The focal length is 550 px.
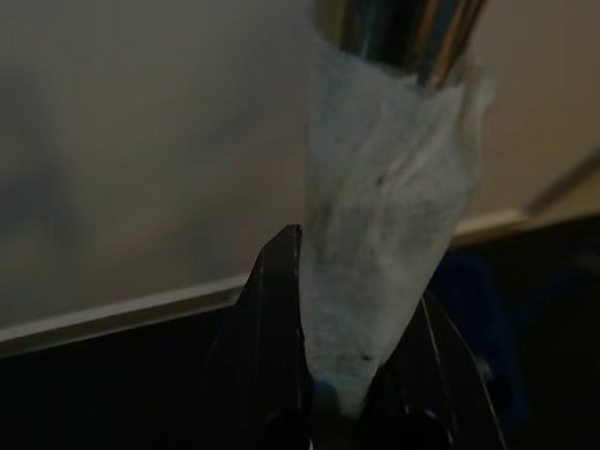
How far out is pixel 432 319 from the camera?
7.5 centimetres

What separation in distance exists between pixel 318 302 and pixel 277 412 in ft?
0.04

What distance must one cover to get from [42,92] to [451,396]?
30.9cm

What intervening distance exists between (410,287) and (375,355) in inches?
0.41

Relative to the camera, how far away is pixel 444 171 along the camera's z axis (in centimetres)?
5.6

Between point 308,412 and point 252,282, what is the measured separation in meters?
0.02

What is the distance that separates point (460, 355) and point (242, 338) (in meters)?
0.03

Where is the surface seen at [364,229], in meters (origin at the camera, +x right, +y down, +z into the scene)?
(0.007, 0.000, 0.058)

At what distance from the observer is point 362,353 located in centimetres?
6.6

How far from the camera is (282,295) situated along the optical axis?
0.08 metres

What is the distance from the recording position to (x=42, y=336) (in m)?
0.69

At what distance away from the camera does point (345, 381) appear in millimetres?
69

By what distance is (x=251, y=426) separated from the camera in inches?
2.48

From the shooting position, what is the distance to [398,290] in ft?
0.20

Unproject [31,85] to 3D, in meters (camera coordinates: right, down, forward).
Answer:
(-0.151, -0.078, 0.303)

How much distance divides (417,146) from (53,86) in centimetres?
30.4

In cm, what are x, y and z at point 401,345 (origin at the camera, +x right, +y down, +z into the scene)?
(1.3, 1.5, 7.0)

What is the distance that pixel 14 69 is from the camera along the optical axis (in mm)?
288
